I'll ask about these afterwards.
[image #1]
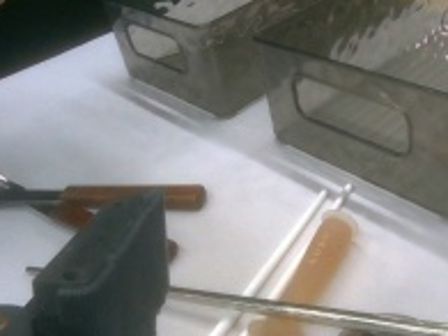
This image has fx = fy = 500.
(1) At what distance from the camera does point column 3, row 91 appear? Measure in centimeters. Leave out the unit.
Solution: 52.5
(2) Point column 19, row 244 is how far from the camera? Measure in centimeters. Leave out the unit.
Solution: 32.2
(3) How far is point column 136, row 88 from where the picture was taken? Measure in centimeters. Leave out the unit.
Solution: 46.9
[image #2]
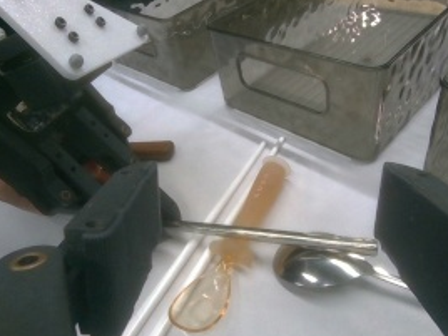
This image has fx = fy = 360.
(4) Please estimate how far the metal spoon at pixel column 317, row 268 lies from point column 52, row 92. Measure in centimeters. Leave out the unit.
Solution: 16.7
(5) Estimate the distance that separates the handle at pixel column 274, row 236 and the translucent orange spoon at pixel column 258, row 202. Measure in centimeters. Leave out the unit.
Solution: 3.1
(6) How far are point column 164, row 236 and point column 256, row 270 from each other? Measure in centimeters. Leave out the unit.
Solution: 6.7
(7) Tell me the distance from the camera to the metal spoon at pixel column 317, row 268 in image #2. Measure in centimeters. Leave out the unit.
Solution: 20.0
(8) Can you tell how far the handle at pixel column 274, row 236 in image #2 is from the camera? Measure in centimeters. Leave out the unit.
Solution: 20.8
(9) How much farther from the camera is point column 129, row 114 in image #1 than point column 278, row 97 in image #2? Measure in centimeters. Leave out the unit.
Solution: 15.2
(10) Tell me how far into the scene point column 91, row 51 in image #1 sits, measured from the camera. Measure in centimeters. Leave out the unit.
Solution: 56.2
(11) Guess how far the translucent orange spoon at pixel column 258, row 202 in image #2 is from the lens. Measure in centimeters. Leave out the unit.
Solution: 23.2
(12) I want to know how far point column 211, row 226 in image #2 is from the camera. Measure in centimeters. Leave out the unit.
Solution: 22.5
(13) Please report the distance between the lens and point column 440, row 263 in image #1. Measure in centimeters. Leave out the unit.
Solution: 23.7
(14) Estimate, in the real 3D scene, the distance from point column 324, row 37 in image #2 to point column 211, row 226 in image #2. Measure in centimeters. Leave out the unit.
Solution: 28.3
